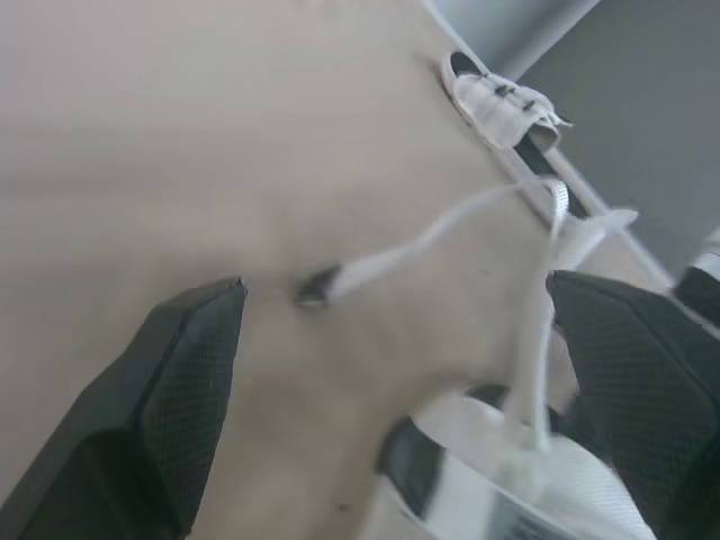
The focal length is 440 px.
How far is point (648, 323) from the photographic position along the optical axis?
7.0cm

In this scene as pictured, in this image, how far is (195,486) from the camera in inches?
2.81

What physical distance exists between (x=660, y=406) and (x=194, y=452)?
0.073m

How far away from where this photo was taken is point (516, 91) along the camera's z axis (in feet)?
1.683

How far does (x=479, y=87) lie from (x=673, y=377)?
52.8cm

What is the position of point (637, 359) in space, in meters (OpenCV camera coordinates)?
(0.044, 0.014, 0.071)

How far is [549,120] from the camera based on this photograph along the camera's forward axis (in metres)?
0.520

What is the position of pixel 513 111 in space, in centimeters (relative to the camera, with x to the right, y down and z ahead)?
(17.2, -18.3, 50.7)

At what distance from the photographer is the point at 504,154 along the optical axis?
1.662ft

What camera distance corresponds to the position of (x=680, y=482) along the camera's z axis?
6.3cm

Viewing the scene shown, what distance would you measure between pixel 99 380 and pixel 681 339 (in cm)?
8.7

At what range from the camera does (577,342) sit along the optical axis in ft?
0.302

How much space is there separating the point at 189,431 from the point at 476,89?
21.37 inches

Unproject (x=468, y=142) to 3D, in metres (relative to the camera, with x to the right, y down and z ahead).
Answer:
(0.121, -0.149, 0.510)

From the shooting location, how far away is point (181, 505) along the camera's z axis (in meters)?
0.067

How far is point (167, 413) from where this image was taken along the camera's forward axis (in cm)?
6.3

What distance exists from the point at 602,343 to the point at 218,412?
0.072 metres
